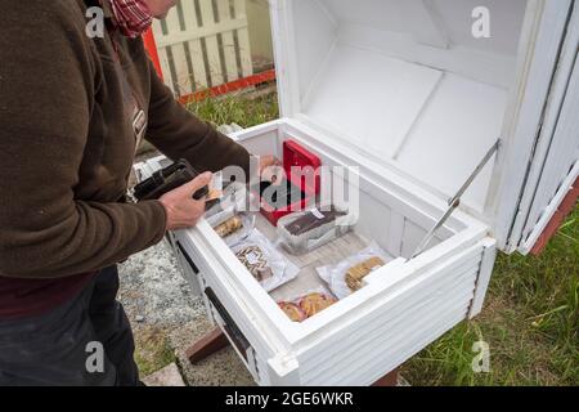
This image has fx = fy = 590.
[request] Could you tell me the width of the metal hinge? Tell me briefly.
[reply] Something like 0.02 m.
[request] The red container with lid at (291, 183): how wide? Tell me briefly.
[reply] Best guess: 0.18 m.
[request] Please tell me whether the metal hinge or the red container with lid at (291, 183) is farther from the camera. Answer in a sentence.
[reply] My answer is the red container with lid.
